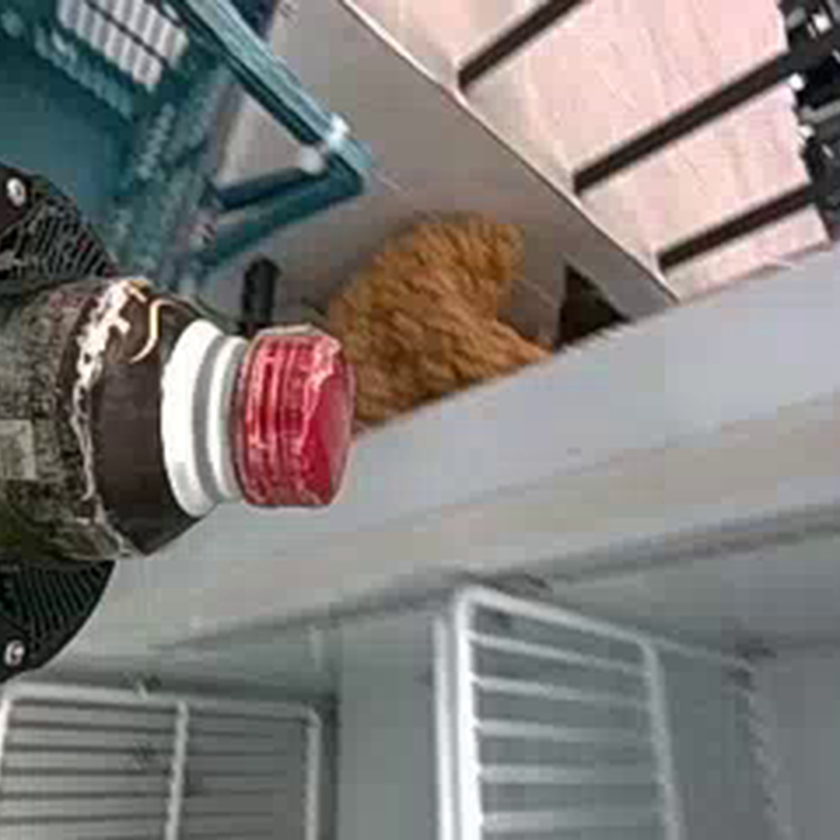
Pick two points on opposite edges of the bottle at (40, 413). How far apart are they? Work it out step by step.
Actual span: about 5.0 cm
Endpoints: (40, 295), (40, 551)
Span in the image = 551 - 295 = 256 px
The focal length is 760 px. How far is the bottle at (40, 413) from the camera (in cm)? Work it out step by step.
Distance = focal length * actual span / span in the image = 760 * 5.0 / 256 = 14.8 cm
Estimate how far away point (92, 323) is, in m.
0.142
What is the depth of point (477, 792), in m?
0.276
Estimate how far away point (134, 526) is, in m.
0.147
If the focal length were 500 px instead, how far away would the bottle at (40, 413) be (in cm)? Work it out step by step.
Distance = focal length * actual span / span in the image = 500 * 5.0 / 256 = 9.8 cm
